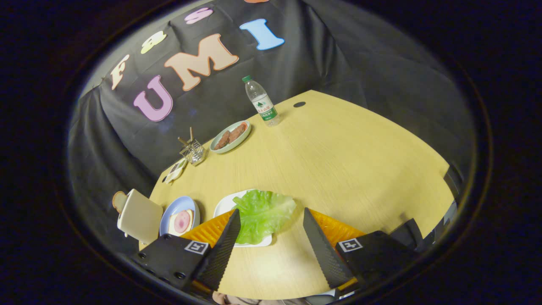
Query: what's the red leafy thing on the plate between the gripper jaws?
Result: The leafy thing there is green, not red, and looks like lettuce.
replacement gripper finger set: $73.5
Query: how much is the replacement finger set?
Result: The replacement gripper finger set costs $73.5.
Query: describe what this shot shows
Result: A wide-angle view past two gripper jaws of a pale wooden table with a leafy green on a white plate, other dishes and a clear bottle, in front of a dark cloth with colourful letters.
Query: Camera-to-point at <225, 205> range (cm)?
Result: 30.0
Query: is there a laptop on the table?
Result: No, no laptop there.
